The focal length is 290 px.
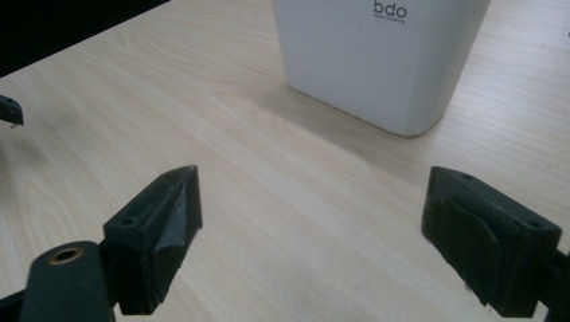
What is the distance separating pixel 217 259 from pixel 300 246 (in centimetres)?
5.3

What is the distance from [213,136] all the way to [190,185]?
169 millimetres

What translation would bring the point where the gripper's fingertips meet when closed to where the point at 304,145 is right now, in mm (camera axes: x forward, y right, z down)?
(121, 7, -19)

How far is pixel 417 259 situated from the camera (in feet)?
0.547

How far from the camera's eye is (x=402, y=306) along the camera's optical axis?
153mm

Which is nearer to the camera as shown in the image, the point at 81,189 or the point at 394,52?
the point at 394,52

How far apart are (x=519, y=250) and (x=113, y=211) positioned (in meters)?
0.236

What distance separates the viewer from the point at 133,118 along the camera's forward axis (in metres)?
0.284

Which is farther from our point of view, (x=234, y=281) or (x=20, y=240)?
(x=20, y=240)

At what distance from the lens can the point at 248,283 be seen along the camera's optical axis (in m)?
0.170

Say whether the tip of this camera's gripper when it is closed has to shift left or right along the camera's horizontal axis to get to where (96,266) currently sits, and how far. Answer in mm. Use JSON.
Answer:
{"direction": "left", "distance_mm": 47}

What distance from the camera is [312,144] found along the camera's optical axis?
23.4 cm

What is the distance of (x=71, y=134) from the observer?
0.920 feet

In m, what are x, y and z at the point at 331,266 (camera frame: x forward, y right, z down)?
(0.171, 0.027, 0.062)

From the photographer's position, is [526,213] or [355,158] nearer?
[526,213]

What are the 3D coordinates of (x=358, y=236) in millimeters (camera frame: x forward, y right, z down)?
(180, 45, 47)

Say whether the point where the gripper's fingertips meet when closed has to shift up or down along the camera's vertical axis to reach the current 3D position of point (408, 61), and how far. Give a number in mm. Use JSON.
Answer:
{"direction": "up", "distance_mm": 67}

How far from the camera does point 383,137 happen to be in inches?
8.99

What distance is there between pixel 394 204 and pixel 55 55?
1.535 ft

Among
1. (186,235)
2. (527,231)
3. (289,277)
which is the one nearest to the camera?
(527,231)

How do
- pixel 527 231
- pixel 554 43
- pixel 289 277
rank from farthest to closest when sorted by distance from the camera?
pixel 554 43, pixel 289 277, pixel 527 231

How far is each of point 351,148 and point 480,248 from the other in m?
0.156

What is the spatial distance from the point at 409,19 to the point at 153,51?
0.320m

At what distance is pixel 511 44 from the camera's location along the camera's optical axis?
28.6 centimetres

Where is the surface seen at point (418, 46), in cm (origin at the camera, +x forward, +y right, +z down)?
(16.5, 7.6, -6.5)

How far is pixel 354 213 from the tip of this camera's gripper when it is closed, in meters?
0.090

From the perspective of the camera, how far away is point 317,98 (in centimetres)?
26.1
